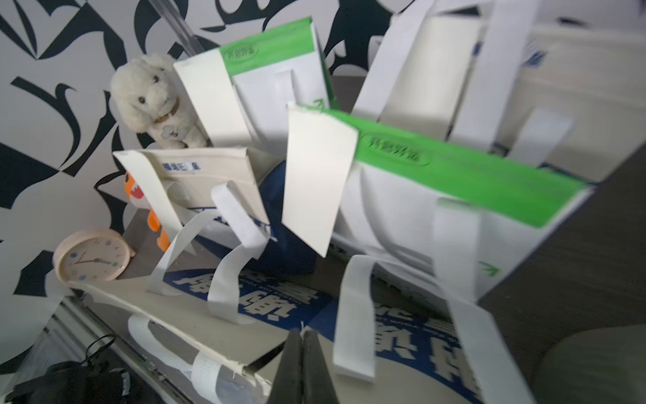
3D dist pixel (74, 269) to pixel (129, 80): 0.385 metres
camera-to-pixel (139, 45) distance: 0.602 metres
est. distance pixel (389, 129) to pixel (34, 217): 0.759 metres
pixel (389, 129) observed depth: 0.169 metres
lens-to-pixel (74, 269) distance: 0.467 metres
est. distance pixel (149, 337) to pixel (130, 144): 0.625 metres
